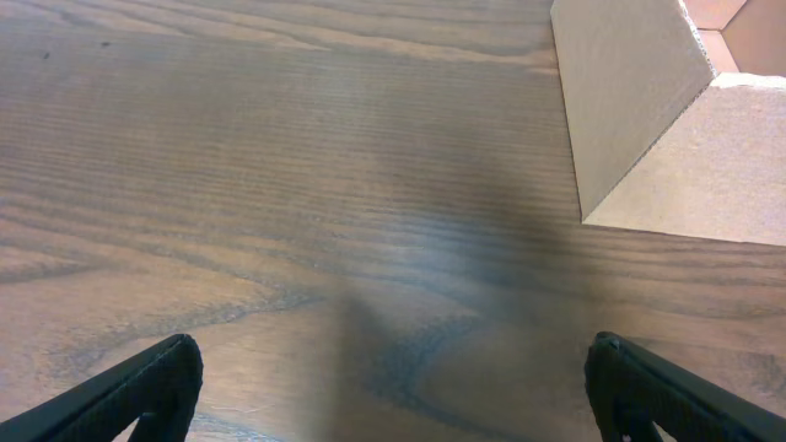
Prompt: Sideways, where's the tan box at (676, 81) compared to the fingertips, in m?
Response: 0.108 m to the right

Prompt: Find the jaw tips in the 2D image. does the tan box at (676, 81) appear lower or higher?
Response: higher

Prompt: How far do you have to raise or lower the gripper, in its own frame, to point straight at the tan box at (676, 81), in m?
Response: 0.057 m up

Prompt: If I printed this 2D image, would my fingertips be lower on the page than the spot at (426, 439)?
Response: no

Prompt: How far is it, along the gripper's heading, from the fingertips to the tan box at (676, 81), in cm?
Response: 8.6 cm

